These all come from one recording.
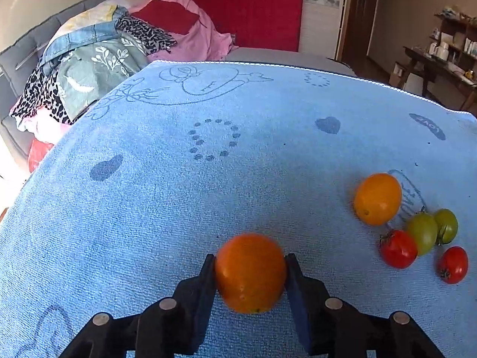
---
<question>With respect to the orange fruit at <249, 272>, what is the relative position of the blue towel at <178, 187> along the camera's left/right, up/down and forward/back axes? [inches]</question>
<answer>left by 2.2 inches, up by 1.7 inches, forward by 2.8 inches</answer>
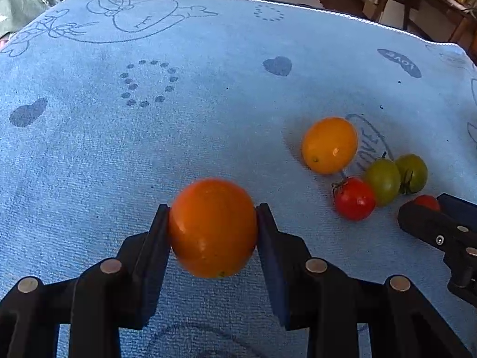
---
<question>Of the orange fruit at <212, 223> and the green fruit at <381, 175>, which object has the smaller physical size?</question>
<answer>the green fruit</answer>
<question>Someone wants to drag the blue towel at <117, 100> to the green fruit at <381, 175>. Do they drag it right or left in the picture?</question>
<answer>right</answer>
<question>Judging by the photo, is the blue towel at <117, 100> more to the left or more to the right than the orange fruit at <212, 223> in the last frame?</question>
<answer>left</answer>
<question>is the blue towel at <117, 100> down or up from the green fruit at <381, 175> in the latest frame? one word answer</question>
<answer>up</answer>
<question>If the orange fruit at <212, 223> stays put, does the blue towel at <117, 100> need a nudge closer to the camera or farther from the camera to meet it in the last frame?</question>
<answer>closer</answer>
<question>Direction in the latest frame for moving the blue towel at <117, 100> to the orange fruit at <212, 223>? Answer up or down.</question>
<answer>down</answer>
